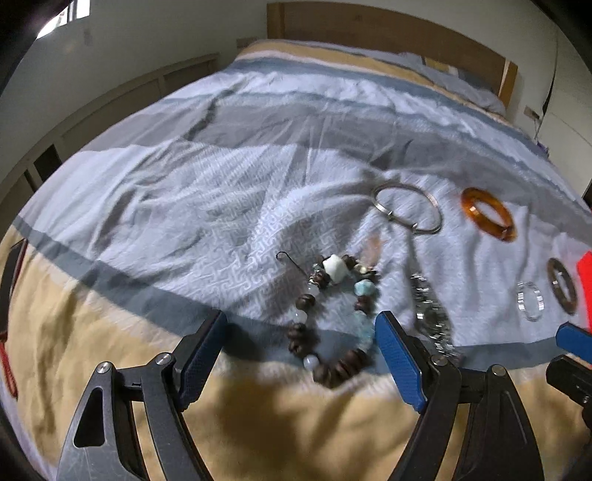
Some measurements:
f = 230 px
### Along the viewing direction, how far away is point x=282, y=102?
Its depth is about 33.4 cm.

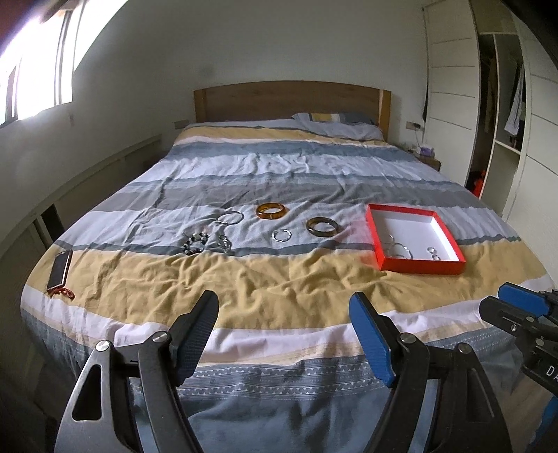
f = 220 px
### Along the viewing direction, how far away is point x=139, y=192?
Its depth is about 68.9 cm.

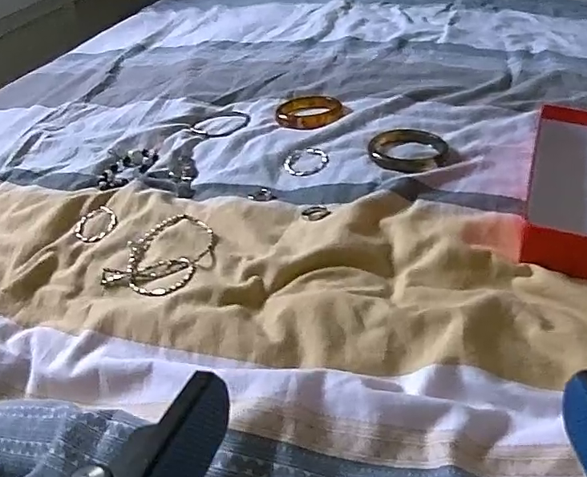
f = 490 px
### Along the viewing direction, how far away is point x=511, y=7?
Its depth is about 94.1 cm.

